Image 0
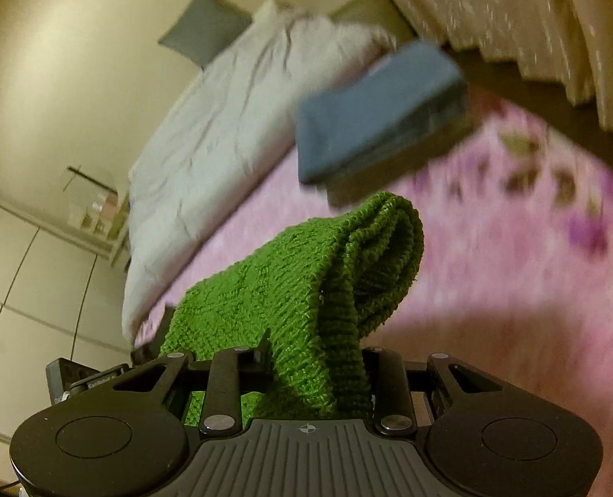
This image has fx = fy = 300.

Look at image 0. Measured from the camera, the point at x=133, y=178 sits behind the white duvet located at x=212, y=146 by 0.44m.
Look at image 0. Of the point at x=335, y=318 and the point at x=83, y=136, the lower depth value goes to the point at x=335, y=318.
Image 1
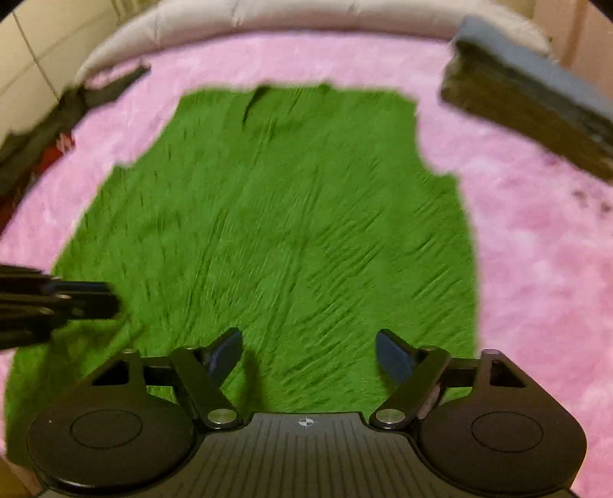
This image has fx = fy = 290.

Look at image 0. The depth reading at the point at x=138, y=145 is 1.79m.
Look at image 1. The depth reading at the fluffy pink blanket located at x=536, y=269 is 0.18m.
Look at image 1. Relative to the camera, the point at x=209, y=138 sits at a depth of 0.30m.
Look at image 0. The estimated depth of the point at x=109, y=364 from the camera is 1.68m.
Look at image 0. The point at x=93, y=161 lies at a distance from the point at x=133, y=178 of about 0.63m.
